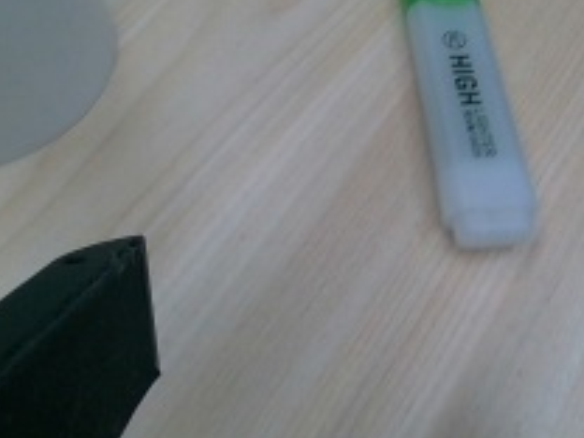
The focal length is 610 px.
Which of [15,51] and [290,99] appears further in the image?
[290,99]

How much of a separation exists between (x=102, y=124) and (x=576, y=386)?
150 millimetres

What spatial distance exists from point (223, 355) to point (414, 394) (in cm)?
4.8

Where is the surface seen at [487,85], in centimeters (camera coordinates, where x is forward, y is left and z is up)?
(17.3, -5.7, 3.9)

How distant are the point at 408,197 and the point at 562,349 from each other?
59 millimetres

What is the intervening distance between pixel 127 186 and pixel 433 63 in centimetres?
9.4

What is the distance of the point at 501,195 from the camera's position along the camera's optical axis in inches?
6.15

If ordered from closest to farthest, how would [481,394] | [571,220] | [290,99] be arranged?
[481,394]
[571,220]
[290,99]

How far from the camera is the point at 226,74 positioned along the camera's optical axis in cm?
19.4

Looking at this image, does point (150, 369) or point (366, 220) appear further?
point (366, 220)

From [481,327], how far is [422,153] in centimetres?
5.5

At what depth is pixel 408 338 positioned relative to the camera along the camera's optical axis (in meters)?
0.15

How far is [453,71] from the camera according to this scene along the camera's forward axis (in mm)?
175

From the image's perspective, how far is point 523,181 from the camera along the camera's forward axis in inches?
6.26

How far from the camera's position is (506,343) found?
152mm

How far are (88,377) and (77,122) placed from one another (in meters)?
0.12

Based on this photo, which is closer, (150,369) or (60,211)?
(150,369)

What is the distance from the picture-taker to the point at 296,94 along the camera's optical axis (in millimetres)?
190

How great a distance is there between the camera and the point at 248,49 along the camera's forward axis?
0.20 metres

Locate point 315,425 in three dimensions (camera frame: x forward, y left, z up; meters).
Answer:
(0.146, -0.006, -0.049)

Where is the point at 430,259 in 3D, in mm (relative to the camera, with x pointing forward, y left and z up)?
(164, -38, -11)

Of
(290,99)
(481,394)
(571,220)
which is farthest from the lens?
(290,99)

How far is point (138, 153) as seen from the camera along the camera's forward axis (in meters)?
0.18
